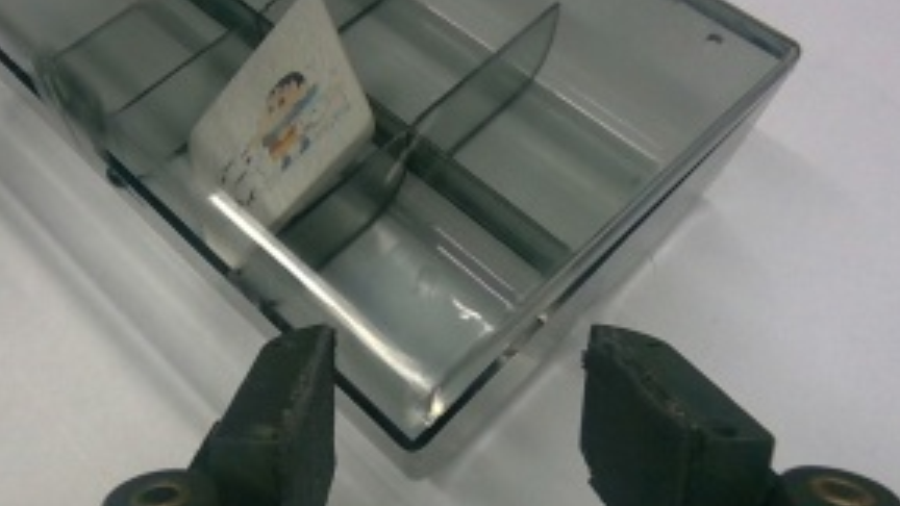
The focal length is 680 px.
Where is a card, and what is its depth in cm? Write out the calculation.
Location: (285, 126)
Opposite edges: (229, 194), (344, 54)
Span in the image = √((344 − 229)² + (194 − 54)²) = 181 px
Real span ≈ 4.5 cm
Distance from the camera = focal length × real span ÷ span in the image = 680 × 4.5 ÷ 181 = 16.9 cm
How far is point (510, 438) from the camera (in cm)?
16.5
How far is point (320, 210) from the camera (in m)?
0.190
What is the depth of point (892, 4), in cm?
21.5
